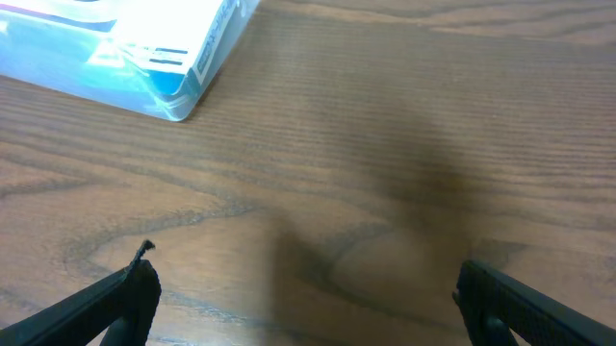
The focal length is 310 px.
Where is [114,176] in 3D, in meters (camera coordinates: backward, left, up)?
(-0.206, 0.127, -0.003)

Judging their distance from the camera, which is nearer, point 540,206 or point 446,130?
point 540,206

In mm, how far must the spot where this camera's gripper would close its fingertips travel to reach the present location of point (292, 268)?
85

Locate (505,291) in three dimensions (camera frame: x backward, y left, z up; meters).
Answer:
(-0.075, -0.049, -0.029)

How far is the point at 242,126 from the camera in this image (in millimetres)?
222

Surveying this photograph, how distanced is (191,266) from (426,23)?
265 mm

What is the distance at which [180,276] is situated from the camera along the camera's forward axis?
176 mm

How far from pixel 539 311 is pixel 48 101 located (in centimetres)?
31.1

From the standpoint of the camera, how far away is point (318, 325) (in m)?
0.16

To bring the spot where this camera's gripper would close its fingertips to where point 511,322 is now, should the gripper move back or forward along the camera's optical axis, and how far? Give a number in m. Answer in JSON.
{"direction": "back", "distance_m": 0.023}

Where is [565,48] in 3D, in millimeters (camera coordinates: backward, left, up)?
(-251, -211, 100)

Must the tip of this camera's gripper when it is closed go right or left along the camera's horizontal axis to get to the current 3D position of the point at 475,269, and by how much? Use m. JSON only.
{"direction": "right", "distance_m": 0.049}

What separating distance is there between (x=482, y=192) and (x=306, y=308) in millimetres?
129

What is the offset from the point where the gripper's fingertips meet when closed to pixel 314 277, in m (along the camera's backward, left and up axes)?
(-0.080, -0.005, -0.024)

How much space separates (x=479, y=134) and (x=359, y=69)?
0.327ft

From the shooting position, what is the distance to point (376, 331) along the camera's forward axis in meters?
0.16

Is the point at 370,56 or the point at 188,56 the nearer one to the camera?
the point at 188,56

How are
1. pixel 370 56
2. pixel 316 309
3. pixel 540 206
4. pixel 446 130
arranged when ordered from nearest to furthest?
1. pixel 316 309
2. pixel 540 206
3. pixel 446 130
4. pixel 370 56

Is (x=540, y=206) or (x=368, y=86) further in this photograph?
(x=368, y=86)

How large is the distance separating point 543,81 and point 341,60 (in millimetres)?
155

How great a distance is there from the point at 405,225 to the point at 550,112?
0.14 m

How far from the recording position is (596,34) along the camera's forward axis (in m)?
0.26

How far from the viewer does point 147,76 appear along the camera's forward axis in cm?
20.4

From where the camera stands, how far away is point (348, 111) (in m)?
0.23

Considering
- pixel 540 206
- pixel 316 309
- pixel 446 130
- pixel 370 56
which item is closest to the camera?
pixel 316 309

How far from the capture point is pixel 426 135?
0.21m

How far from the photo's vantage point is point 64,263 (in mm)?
181
